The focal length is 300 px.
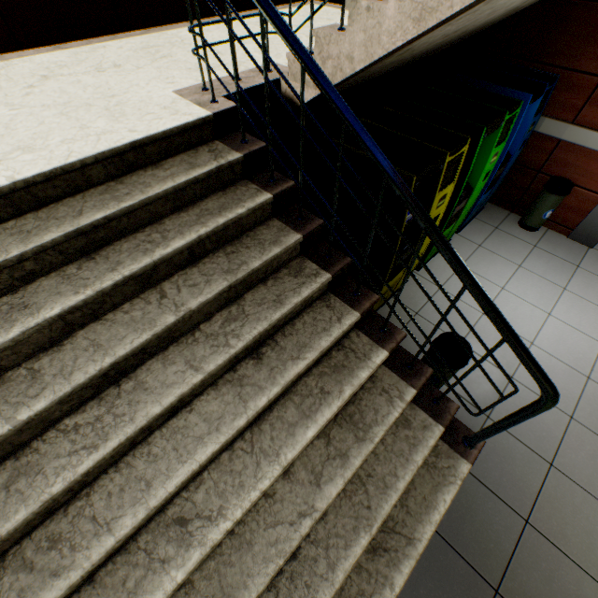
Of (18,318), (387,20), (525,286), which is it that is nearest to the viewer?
(18,318)

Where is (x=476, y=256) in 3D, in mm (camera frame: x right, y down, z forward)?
(2193, -527, 3703)

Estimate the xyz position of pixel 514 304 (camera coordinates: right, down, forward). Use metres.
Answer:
(2.35, 0.06, 3.26)

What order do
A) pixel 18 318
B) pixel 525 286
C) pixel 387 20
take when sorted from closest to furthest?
pixel 18 318 < pixel 387 20 < pixel 525 286

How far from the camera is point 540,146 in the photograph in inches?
143

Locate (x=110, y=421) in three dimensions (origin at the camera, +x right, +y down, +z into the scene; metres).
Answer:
(-0.93, 0.61, 1.47)

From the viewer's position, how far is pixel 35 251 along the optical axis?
4.85 feet

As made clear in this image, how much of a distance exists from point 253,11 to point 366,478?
5548 mm

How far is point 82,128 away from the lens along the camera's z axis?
1.87 m

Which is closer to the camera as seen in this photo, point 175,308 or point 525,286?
point 175,308

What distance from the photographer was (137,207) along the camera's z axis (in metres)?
1.72

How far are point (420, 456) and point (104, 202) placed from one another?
8.32ft

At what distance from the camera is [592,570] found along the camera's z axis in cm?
194

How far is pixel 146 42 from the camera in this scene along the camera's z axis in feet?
10.0

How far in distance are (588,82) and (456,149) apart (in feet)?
7.92

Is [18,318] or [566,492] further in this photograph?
[566,492]

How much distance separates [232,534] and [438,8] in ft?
9.70

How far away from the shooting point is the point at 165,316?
165cm

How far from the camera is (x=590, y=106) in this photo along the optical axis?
3.16 meters

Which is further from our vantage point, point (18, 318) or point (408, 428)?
point (408, 428)

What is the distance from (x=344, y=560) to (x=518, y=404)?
1.96 meters

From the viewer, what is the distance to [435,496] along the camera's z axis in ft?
6.66

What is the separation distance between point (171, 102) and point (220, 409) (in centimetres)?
212
